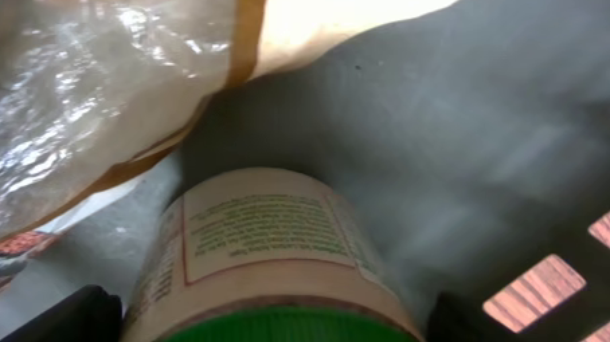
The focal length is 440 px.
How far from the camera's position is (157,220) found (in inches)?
4.87

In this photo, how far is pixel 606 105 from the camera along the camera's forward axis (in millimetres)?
129

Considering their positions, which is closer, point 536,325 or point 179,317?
point 179,317

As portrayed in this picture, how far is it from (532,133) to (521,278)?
42mm

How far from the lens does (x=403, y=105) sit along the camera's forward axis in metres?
0.123

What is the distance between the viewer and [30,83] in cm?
7.5

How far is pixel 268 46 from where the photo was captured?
91 millimetres

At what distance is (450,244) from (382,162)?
0.035 meters

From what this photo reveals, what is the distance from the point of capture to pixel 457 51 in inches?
4.67

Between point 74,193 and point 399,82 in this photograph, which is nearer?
point 74,193

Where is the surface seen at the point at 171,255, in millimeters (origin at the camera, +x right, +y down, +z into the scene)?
(-29, 18, 92)

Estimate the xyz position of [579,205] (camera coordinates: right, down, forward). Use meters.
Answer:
(0.077, 0.010, 0.130)

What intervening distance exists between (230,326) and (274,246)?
0.068 ft

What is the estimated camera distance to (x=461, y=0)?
0.113 metres

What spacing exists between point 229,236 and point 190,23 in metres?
0.043

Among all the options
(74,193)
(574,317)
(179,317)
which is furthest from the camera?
(574,317)

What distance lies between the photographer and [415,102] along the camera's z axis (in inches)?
4.83

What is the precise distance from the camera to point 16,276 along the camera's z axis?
0.127 meters

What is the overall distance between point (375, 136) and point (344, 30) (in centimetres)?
3.6

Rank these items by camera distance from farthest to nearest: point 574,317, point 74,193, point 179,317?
point 574,317 > point 74,193 > point 179,317

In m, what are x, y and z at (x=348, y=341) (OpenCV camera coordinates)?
(0.006, 0.026, 0.068)

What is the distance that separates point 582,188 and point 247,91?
0.323ft

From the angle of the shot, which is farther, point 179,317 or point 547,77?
point 547,77
